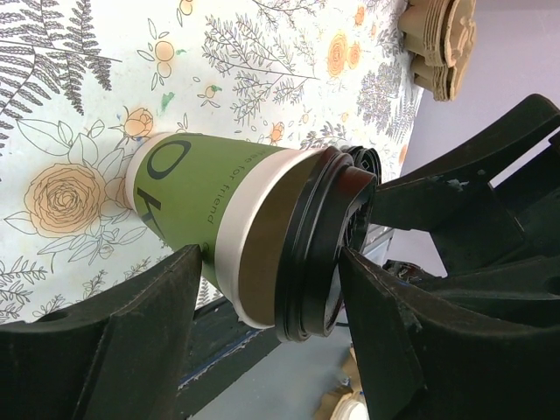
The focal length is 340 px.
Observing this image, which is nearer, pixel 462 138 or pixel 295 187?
pixel 295 187

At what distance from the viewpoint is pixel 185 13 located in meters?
0.20

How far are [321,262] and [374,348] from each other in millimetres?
37

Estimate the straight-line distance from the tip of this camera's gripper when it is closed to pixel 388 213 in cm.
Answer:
9.4

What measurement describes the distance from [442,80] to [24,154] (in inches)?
21.12

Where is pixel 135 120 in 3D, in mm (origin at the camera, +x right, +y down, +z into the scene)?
(-79, -53, 195)

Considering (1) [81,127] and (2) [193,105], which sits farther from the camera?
(2) [193,105]

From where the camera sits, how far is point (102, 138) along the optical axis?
0.600 feet

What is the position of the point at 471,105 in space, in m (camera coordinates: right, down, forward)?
(0.374, -0.204, 0.642)

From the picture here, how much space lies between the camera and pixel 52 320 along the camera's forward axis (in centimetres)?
7.1

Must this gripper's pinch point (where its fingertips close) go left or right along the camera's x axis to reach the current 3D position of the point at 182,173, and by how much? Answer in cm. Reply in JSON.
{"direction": "left", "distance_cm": 4.2}

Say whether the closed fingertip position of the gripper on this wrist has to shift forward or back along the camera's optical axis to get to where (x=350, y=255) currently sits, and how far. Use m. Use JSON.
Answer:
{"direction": "back", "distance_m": 0.018}

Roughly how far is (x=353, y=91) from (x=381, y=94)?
0.10 m

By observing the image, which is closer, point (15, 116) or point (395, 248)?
point (15, 116)

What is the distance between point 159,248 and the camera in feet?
0.79

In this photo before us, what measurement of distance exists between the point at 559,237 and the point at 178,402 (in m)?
0.32

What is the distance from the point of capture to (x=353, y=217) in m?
0.15

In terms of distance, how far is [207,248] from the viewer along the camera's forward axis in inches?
5.66

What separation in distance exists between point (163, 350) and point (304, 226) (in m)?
0.06

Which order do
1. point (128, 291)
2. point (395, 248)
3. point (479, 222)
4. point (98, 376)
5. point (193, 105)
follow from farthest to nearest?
point (395, 248) > point (193, 105) > point (479, 222) > point (128, 291) > point (98, 376)

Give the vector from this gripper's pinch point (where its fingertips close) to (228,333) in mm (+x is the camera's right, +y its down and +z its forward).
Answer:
(-45, 108, 207)

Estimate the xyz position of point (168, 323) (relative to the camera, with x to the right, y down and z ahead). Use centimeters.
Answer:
(-3.2, 3.4, 10.6)

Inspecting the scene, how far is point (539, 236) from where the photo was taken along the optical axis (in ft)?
0.57

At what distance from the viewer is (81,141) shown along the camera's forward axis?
17.5 centimetres

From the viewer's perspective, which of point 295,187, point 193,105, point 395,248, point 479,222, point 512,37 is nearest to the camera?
point 295,187

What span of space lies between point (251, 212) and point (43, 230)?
118 millimetres

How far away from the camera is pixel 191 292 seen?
13.5 centimetres
